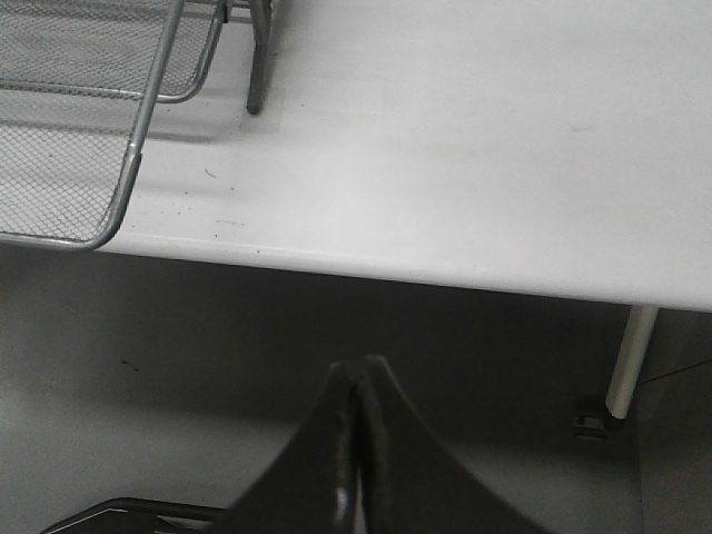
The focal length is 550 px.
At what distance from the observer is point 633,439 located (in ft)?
3.340

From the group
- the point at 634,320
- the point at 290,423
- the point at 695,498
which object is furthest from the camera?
the point at 290,423

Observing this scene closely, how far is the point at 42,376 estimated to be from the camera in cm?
109.8

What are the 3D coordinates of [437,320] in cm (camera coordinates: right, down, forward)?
(17.3, 13.5, 111.0)

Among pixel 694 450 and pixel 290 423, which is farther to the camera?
pixel 290 423

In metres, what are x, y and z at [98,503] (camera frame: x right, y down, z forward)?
(-0.461, 0.452, 1.003)

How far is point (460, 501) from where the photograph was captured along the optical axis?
2.52 inches

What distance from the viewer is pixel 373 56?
0.437m

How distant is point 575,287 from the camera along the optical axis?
0.364 metres

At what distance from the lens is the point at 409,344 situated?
3.597 feet

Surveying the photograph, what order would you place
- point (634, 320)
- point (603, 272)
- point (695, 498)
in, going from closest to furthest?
point (603, 272)
point (695, 498)
point (634, 320)

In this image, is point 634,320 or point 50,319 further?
point 50,319

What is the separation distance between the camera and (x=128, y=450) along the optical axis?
41.11 inches

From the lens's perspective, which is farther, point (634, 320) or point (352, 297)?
point (352, 297)

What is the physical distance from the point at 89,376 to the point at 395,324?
617 millimetres

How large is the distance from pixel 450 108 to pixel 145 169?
231 mm

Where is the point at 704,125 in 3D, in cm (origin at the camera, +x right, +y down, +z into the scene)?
(26.0, -9.5, 40.8)

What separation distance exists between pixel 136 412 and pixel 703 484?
3.111 feet

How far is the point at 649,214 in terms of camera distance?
382 mm

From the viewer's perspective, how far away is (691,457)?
774 mm

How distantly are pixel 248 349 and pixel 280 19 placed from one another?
77.3cm

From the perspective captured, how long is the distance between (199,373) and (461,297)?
54.5 cm

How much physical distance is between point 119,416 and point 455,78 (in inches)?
37.21
